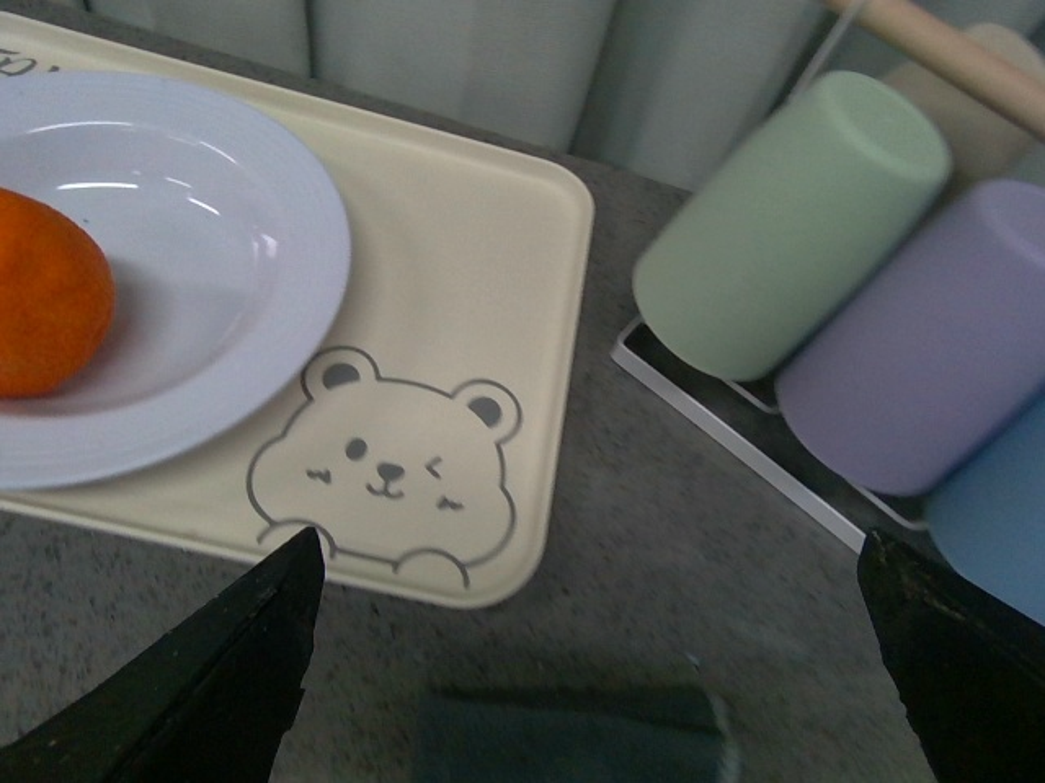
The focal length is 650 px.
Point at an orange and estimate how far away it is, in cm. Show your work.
Position in the image: (56, 276)
Opposite edges: (57, 211), (57, 385)
Size in the image = 385 - 211 = 174 px
Real size ≈ 6.7 cm
Distance = focal length · real size / size in the image = 650 · 6.7 / 174 = 25.0 cm
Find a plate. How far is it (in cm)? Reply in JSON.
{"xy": [216, 216], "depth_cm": 34.2}
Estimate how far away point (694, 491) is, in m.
0.32
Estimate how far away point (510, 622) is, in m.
0.27
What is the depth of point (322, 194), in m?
0.33
